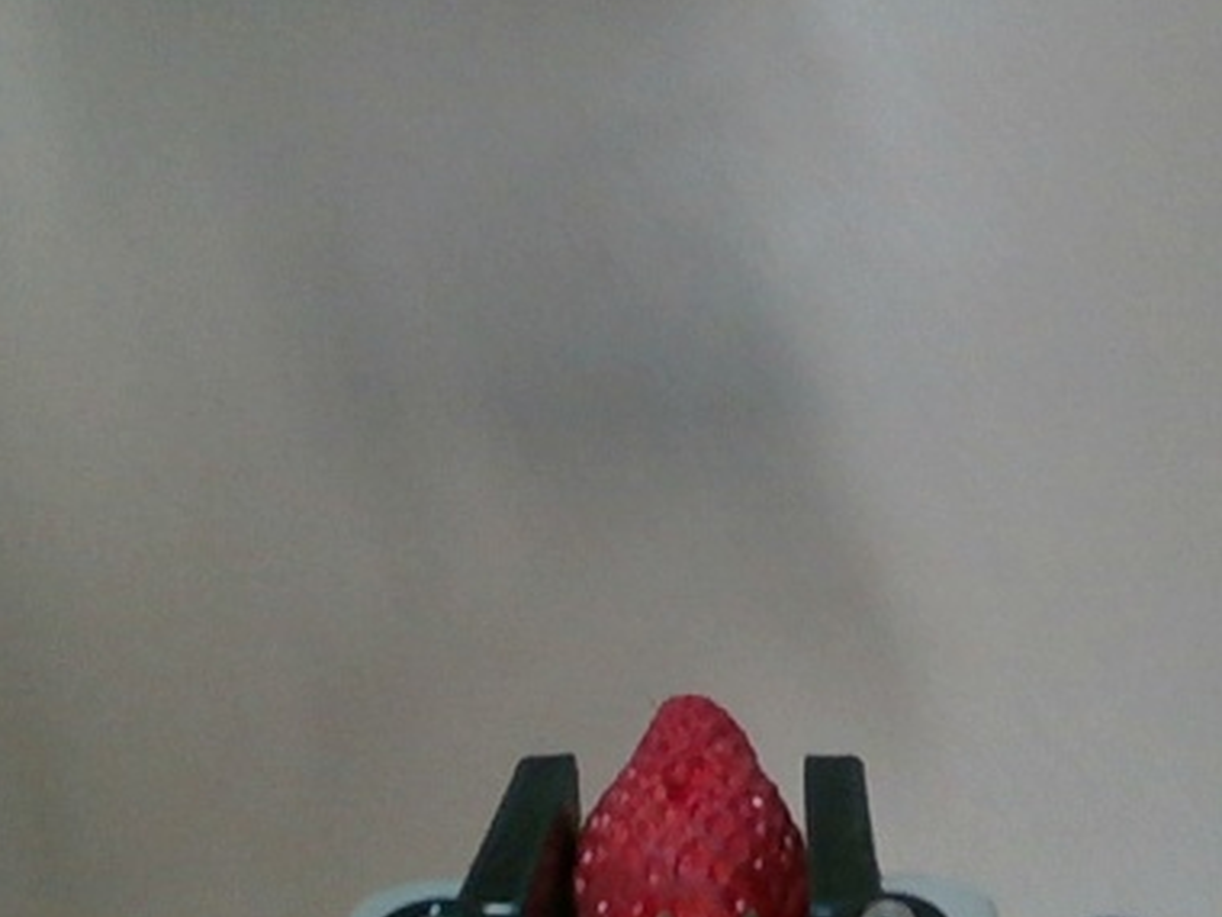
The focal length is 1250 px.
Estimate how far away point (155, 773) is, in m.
0.30
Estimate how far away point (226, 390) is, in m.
0.33
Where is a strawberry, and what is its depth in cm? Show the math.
Location: (693, 899)
Edge pixels: (577, 857), (805, 857)
Size in the image = 805 - 577 = 228 px
Physical size ≈ 2.6 cm
Depth = focal length * physical size / size in the image = 1250 * 2.6 / 228 = 14.3 cm
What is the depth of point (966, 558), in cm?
29.8
